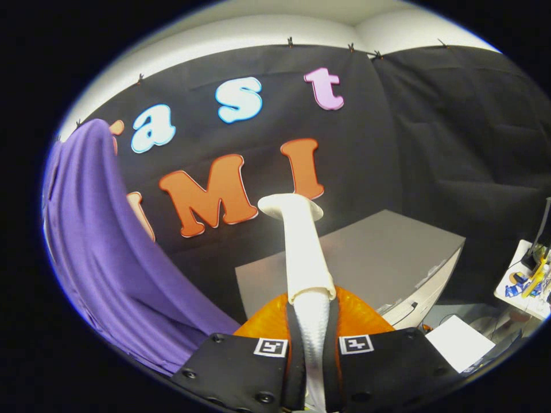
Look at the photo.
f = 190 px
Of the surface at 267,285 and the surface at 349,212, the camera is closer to the surface at 267,285.
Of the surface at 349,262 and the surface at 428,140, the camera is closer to the surface at 349,262.
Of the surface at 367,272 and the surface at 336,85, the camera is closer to the surface at 367,272.
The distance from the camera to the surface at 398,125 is 88.3 cm.
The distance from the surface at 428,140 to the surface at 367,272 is 100.3 cm.
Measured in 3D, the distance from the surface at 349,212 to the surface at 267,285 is 76.1 cm.
